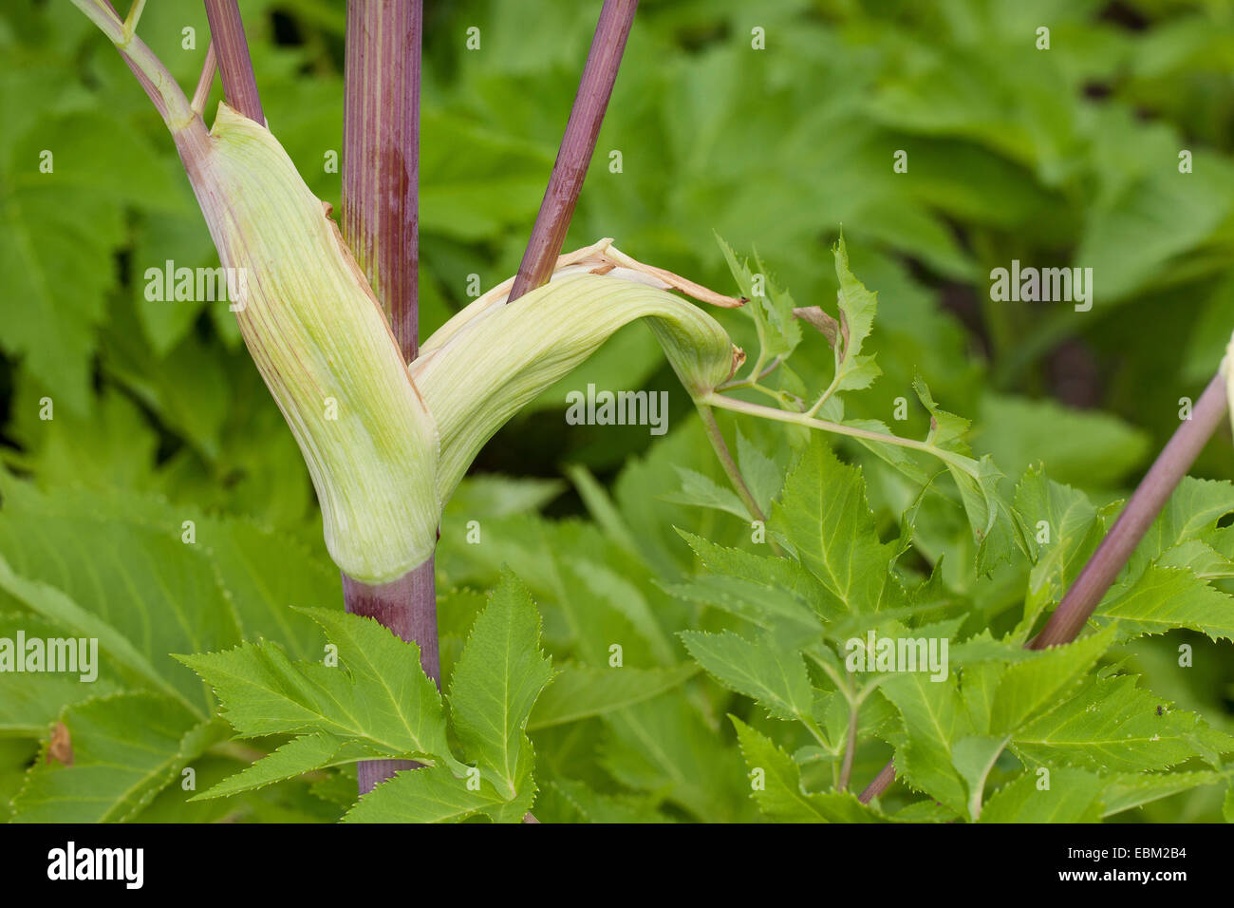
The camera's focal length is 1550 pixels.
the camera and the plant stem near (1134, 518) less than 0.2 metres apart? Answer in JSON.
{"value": false}
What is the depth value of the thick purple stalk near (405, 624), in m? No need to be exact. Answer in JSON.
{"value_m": 0.63}
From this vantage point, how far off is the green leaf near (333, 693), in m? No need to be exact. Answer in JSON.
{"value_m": 0.61}
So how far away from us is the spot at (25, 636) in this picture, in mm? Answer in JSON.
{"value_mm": 804}
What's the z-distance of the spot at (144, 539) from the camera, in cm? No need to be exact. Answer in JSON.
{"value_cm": 85}
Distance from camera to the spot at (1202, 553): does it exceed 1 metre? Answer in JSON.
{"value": false}
